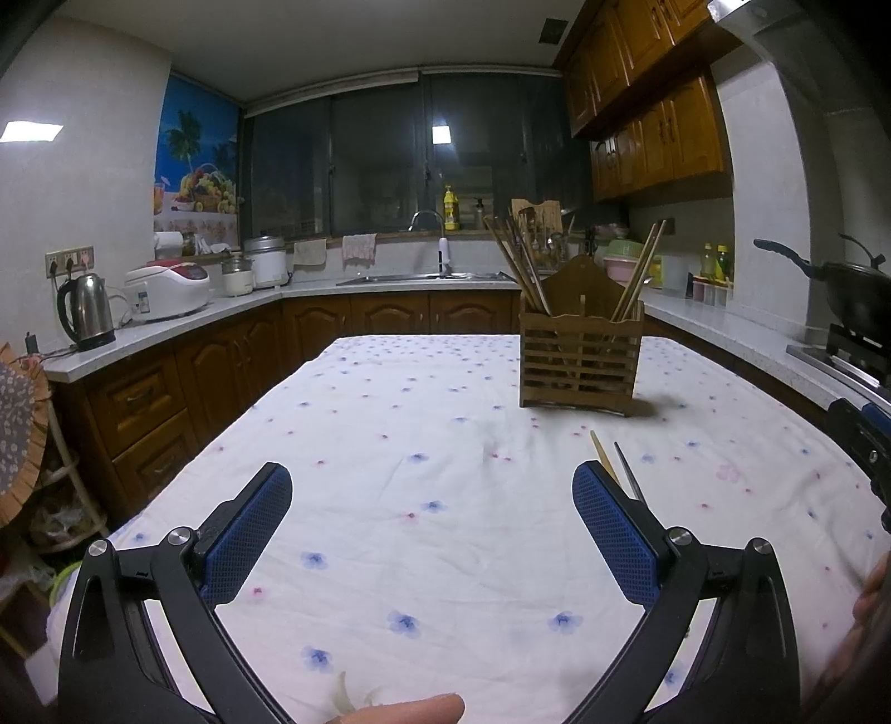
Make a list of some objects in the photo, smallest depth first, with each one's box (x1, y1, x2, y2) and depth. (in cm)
white rice cooker: [123, 260, 210, 321], 89.3 cm
glass jar: [700, 243, 716, 280], 99.4 cm
white electric pot: [222, 256, 254, 297], 146.8 cm
white rice cooker: [243, 236, 291, 289], 165.9 cm
kitchen faucet: [409, 209, 453, 277], 179.8 cm
yellow bottle: [444, 184, 461, 231], 180.0 cm
pink towel: [342, 234, 376, 263], 191.0 cm

